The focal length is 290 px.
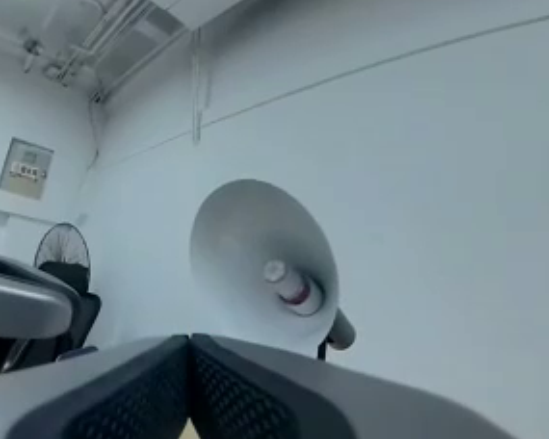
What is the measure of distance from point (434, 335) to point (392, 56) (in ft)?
3.57

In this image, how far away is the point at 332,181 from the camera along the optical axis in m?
1.23

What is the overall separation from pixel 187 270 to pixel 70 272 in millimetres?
739

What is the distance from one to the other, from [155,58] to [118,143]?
927mm

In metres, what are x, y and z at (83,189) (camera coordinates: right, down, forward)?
(-2.140, -0.321, 2.808)

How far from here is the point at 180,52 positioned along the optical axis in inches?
87.32

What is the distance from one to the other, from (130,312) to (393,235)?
1721 millimetres

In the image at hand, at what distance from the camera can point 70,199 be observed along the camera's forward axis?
2.69m

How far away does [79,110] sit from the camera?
9.126ft

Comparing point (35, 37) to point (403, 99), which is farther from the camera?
point (35, 37)

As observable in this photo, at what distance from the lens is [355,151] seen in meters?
1.20

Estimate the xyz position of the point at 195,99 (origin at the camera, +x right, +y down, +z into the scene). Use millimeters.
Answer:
(-527, -847, 1873)

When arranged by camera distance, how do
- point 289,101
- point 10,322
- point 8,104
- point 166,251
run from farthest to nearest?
point 8,104, point 166,251, point 289,101, point 10,322

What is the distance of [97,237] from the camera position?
7.803 feet

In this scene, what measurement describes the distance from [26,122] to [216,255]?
3.37m

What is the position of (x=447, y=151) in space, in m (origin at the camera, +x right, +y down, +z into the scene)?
(0.621, -0.227, 0.992)

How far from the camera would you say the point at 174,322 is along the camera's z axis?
61.57 inches

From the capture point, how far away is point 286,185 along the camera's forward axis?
1.35 m

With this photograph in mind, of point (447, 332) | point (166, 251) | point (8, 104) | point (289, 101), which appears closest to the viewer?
point (447, 332)

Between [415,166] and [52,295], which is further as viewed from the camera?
[415,166]

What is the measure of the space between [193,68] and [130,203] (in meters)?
1.18

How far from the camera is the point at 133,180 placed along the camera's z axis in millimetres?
2191

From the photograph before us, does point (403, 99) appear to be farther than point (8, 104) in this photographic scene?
No
